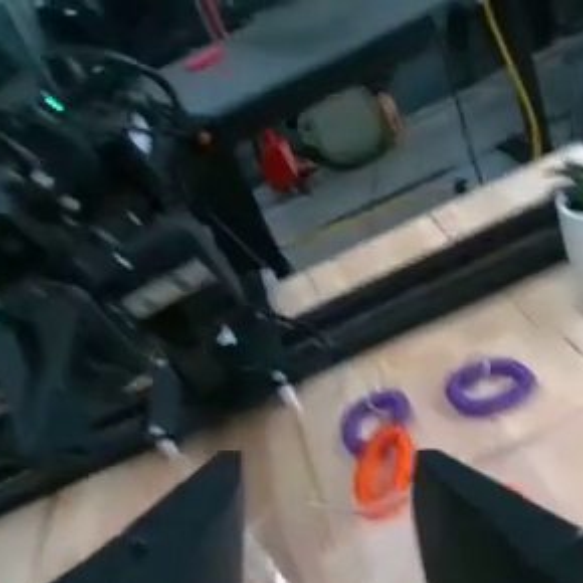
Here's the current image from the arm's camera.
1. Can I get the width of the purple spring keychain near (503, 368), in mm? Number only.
57
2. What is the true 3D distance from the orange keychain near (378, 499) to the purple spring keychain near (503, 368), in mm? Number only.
129
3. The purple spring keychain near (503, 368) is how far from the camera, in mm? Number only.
443
